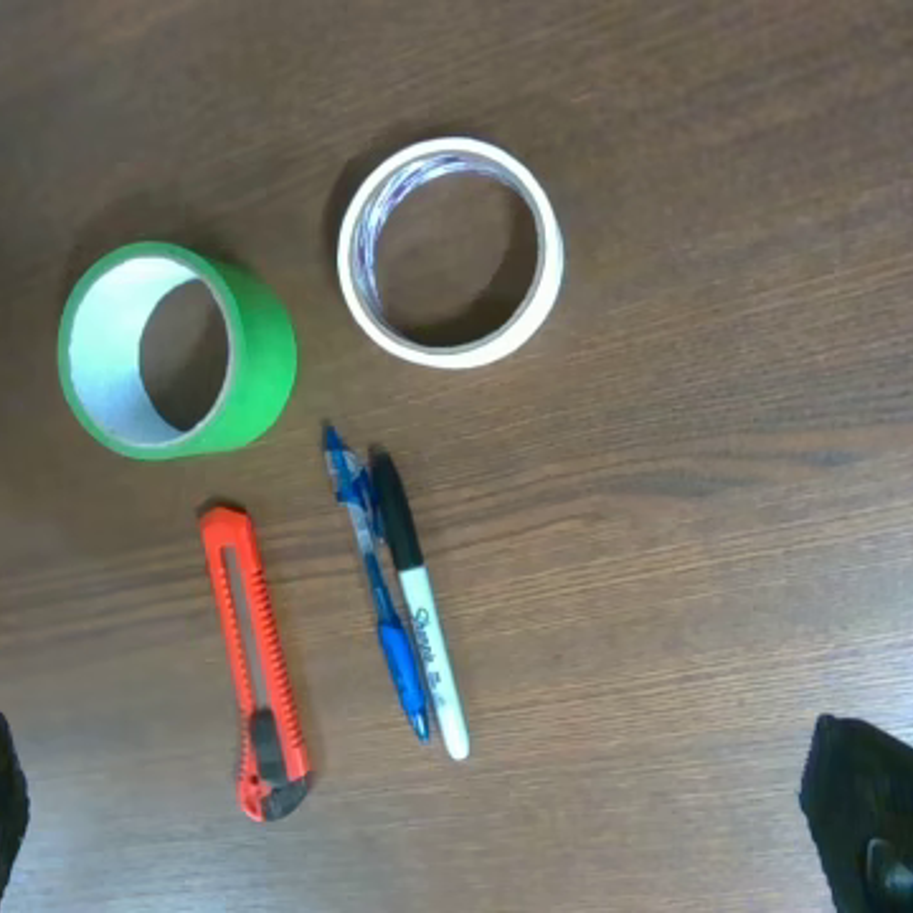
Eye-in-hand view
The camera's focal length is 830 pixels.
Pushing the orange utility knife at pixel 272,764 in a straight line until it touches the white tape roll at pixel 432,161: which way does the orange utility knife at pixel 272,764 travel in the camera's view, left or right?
right
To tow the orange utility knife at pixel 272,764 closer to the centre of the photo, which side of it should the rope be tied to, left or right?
right
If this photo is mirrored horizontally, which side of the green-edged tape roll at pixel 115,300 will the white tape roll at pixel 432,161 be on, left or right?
left
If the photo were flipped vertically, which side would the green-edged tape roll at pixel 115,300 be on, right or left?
left
